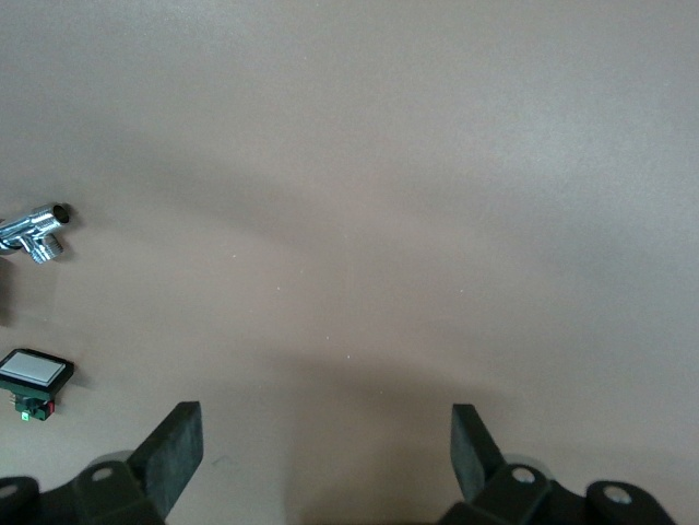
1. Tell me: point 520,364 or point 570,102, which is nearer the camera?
Point 570,102
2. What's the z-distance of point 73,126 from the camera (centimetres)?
29.3 cm
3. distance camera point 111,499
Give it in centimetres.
9.4 cm
